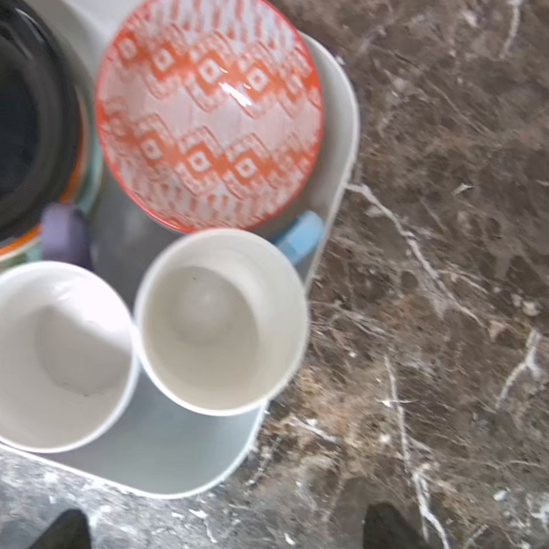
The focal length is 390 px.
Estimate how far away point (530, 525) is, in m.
0.329
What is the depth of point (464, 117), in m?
0.317
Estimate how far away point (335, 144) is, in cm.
23.2
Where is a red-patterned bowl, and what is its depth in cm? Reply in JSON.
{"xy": [207, 81], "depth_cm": 24.2}
